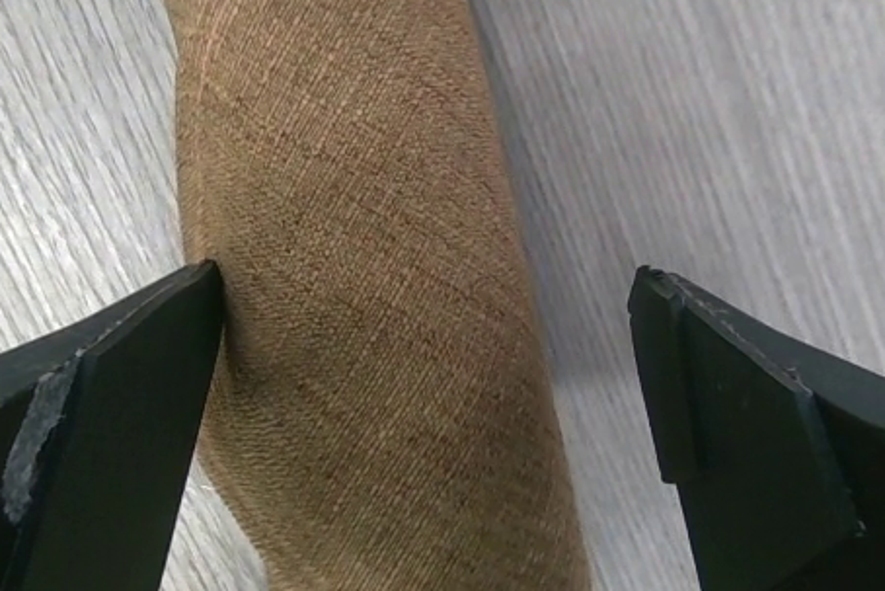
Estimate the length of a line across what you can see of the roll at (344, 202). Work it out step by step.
Real span: about 6.3 cm
Edge pixels: (184, 236), (505, 170)
Span in pixels = sqrt((505 - 184)^2 + (236 - 170)^2) = 328 px
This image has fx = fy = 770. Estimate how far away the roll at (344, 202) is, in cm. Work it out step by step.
Depth = focal length * real span / span in pixels = 770 * 6.3 / 328 = 14.8 cm
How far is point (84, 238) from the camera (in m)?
0.17
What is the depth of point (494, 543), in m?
0.14
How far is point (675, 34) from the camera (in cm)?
17.0
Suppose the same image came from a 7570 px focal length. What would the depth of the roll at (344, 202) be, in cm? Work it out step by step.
Depth = focal length * real span / span in pixels = 7570 * 6.3 / 328 = 145.4 cm
